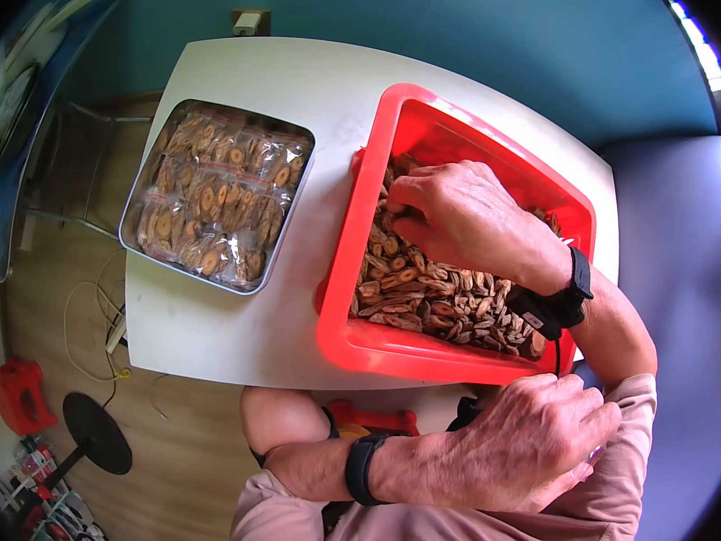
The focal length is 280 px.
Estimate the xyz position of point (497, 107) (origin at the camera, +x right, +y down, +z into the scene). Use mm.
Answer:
(242, -283, 378)

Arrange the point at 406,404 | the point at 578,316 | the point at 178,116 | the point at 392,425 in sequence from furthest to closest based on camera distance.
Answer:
the point at 406,404, the point at 392,425, the point at 178,116, the point at 578,316

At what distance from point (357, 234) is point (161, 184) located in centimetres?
25.1

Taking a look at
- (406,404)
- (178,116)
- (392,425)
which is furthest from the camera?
(406,404)

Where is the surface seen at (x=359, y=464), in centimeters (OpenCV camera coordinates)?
(0.1, 15.2, 17.8)

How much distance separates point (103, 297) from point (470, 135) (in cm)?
96.5

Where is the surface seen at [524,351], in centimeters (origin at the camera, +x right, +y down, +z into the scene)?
(20.1, 9.7, 28.4)

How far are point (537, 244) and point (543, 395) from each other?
0.11 m

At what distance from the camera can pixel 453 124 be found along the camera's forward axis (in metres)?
0.21

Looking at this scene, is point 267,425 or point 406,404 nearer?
point 267,425

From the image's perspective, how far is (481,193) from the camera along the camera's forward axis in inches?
7.22

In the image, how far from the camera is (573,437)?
0.09 m

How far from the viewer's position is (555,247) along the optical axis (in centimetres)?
17.9

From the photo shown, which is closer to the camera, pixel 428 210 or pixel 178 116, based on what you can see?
pixel 428 210

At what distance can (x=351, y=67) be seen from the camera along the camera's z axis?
0.32 m

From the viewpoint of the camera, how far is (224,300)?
0.29 meters

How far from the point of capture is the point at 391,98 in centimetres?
18.8

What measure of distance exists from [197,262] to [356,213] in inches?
7.69

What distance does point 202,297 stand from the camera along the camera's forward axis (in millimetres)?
281

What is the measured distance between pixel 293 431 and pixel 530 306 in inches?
11.54

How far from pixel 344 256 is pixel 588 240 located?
0.998 feet

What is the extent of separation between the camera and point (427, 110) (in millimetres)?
204

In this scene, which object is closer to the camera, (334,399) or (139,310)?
(139,310)
